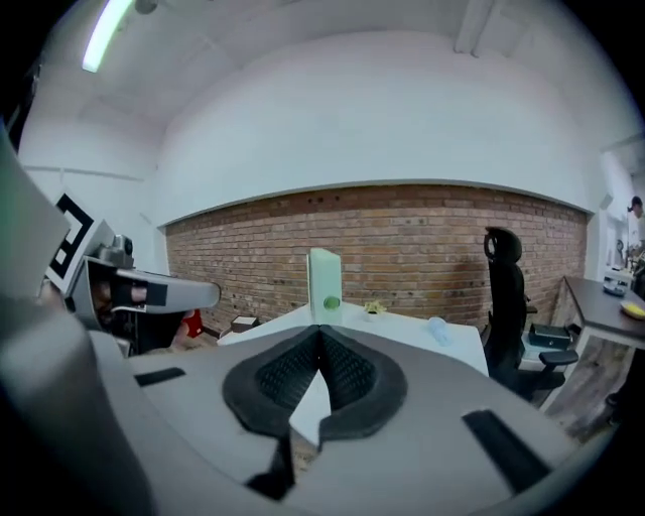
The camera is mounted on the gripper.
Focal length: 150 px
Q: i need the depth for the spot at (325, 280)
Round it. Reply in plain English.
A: The distance between the camera and the spot at (325, 280) comes out to 0.26 m.
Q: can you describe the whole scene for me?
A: it's a wide fisheye view of an indoor workspace, with a grey gripper and its black jaws in the foreground. behind it there's a white table with a few items on it, an office chair and another desk to the right. a brick wall runs across the back with plain white wall above it.
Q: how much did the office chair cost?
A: can't tell its price from the photo
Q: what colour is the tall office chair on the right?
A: black
